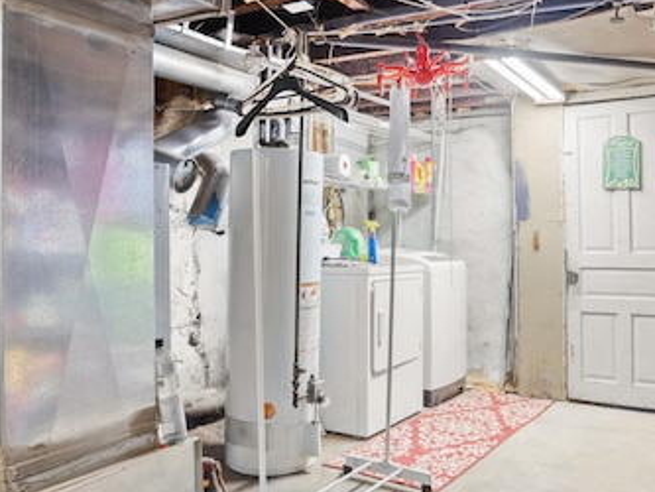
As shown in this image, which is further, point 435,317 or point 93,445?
point 435,317

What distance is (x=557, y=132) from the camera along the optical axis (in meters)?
4.71

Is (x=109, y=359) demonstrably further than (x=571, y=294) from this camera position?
No

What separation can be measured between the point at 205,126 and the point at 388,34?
3.77 feet

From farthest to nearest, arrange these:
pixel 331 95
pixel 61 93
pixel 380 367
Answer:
pixel 380 367 > pixel 331 95 > pixel 61 93

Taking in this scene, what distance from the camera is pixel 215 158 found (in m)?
3.60

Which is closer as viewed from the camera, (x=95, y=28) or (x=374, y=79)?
(x=95, y=28)

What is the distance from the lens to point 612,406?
14.6ft

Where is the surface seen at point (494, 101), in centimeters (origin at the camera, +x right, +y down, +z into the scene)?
(144, -123, 515)

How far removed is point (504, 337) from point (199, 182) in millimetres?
2982

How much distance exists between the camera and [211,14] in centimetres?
215

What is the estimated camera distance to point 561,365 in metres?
4.68

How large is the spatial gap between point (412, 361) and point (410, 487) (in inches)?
53.4

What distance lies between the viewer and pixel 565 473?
126 inches

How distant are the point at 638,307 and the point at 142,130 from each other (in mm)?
3875

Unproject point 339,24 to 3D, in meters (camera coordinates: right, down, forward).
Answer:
(0.07, -1.15, 3.23)

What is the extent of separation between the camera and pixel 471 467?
130 inches

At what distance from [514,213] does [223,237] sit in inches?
91.9

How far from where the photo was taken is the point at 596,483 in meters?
3.05

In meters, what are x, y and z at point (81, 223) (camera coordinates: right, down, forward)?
(-0.69, -0.06, 1.80)

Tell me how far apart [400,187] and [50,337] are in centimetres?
163

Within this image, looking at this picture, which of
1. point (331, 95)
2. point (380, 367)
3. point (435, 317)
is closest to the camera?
point (331, 95)

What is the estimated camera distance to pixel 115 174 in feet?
6.21
